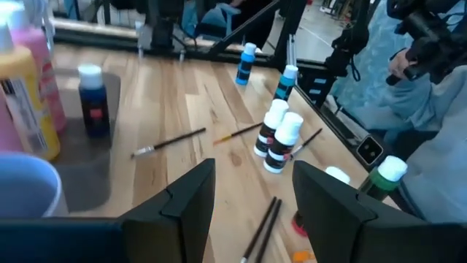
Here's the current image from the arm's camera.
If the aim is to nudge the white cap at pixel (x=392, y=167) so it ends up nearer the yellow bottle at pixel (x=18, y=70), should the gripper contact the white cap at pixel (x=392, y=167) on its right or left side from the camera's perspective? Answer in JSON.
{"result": "right"}

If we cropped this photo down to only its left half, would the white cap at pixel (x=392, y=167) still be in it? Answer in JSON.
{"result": "no"}

